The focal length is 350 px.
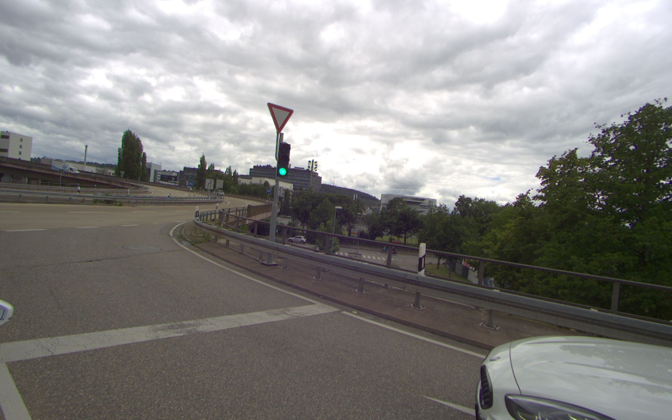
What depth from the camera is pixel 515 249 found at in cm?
2196

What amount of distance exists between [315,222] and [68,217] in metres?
35.3

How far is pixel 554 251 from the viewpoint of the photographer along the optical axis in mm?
16119

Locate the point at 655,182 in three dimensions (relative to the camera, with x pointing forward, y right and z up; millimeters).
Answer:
(13795, 12684, 1423)

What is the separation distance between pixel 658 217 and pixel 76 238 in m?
21.3

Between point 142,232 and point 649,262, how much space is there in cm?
2258

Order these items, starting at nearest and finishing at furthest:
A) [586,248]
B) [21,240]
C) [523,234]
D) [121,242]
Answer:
1. [21,240]
2. [121,242]
3. [586,248]
4. [523,234]

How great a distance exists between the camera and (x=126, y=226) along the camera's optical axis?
1651 centimetres

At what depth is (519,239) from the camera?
74.2 ft

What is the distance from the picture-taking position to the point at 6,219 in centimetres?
1353

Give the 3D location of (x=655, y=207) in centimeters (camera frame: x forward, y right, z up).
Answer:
(1311, 1208, 44)

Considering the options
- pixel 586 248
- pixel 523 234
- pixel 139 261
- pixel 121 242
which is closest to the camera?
pixel 139 261

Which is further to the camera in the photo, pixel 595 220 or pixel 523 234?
pixel 523 234

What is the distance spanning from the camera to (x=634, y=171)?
16.5 meters

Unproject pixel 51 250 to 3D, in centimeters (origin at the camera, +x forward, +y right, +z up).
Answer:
(829, -686, -72)

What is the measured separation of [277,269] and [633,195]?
13.6 metres

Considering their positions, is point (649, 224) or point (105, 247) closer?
point (105, 247)

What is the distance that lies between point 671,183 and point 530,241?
8565 mm

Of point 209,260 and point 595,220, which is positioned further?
point 595,220

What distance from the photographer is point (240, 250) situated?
38.4 ft

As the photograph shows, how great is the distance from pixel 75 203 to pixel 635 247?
114 feet

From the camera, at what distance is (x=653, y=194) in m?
14.5

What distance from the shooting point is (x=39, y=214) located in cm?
1728
